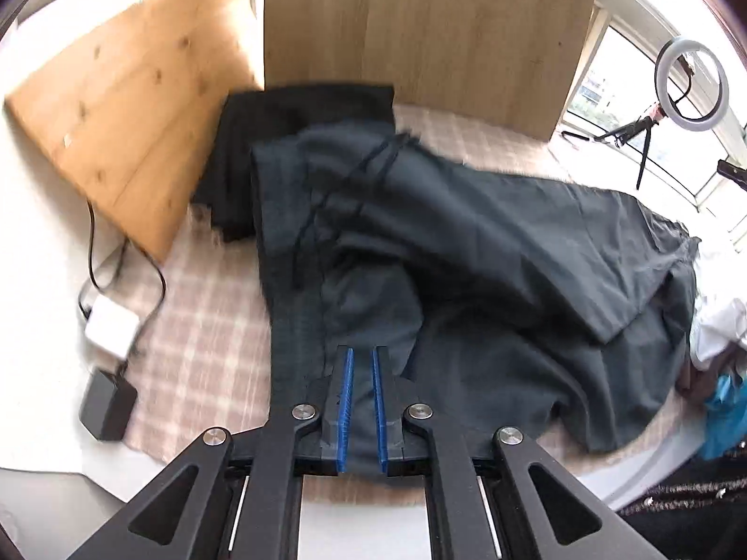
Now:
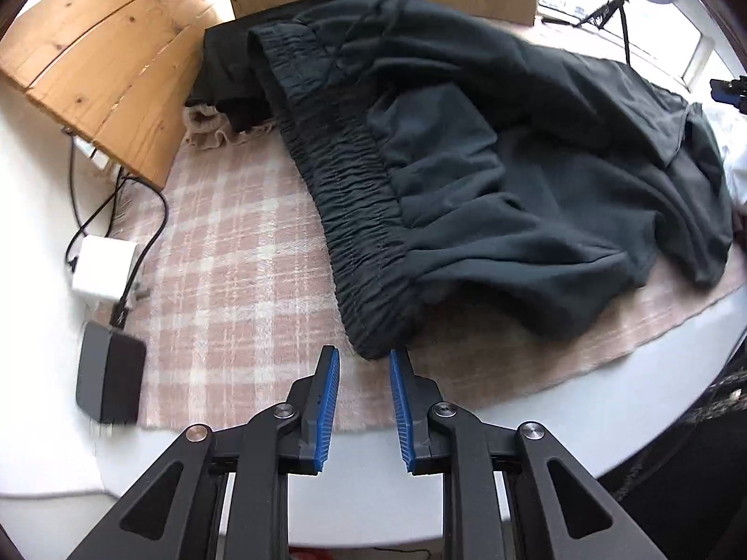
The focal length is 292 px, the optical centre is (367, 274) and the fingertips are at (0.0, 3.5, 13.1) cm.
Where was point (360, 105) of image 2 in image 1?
[320, 272]
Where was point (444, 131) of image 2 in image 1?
[378, 312]
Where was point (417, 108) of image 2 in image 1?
[365, 286]
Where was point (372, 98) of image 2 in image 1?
[331, 268]
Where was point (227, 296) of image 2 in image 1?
[200, 383]
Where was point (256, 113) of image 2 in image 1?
[246, 229]
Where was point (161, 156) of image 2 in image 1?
[165, 234]
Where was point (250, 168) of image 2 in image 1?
[233, 280]
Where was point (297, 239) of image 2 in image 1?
[254, 359]
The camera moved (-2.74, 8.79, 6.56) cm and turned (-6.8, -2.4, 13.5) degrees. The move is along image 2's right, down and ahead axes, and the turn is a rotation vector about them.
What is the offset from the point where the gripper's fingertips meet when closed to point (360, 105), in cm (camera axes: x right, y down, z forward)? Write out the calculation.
Match in image 1: (320, 272)
Lens distortion: too large to triangulate
Depth ≈ 15.7 cm
Right of the camera ≈ -0.4 cm
Down from the camera ≈ -10.4 cm
From the fingertips = (right, down, depth) − fingertips = (-0.4, -10.4, 15.7) − (0.0, 3.5, 13.1) = (-0.4, -13.9, 2.6) cm
Between the fingers? no
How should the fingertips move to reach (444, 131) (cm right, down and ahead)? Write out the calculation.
Match in image 1: (378, 312)
Lens distortion: too large to triangulate
Depth ≈ 14.0 cm
Right of the camera ≈ 4.2 cm
Down from the camera ≈ -7.7 cm
From the fingertips = (right, down, depth) − fingertips = (4.2, -7.7, 14.0) − (0.0, 3.5, 13.1) = (4.2, -11.2, 0.9) cm
Between the fingers? no
